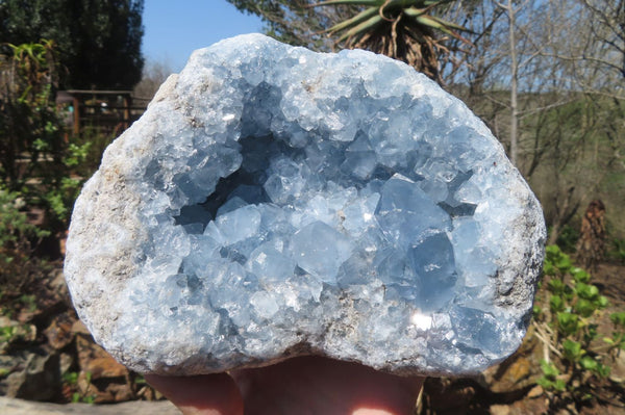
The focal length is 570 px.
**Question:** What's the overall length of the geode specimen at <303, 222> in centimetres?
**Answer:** approx. 16.5 centimetres

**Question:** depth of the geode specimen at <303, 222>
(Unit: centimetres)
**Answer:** approx. 21.0 centimetres

